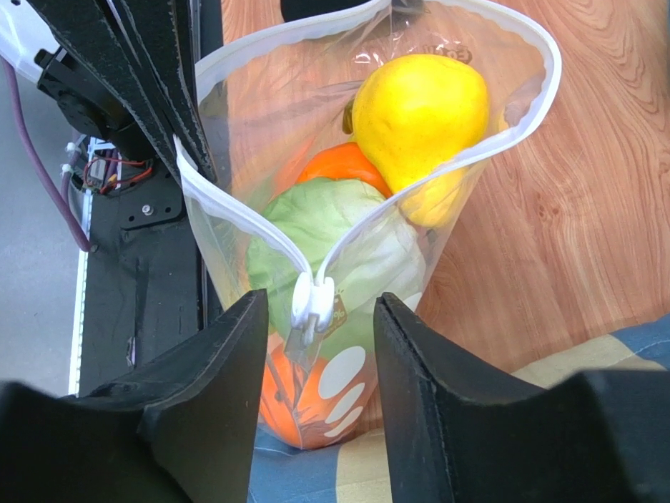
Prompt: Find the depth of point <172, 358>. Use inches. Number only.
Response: 3.6

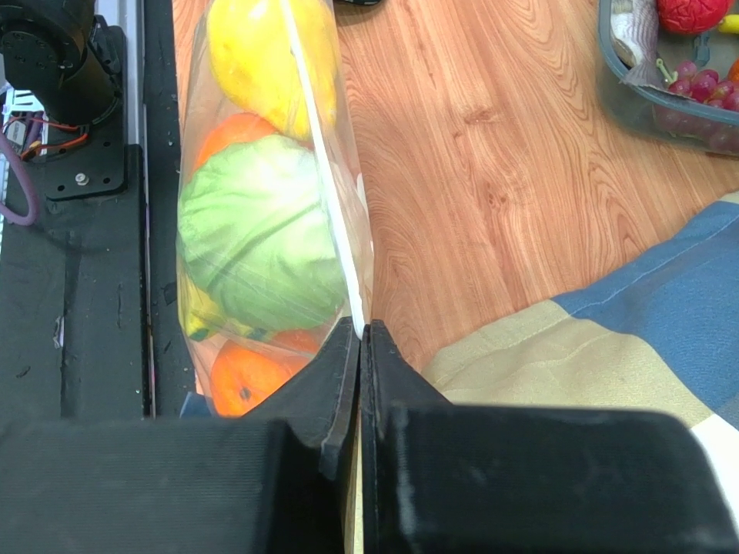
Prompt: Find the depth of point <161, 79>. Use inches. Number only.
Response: 19.4

